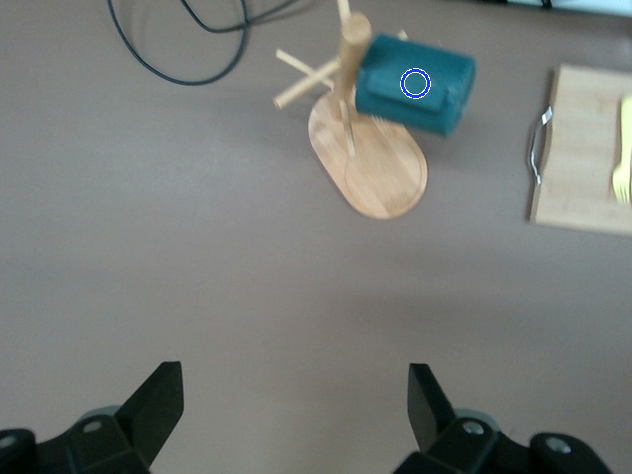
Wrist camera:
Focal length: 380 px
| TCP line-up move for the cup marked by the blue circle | 9.7 cm right, 18.8 cm up |
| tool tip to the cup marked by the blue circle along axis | 19.7 cm |
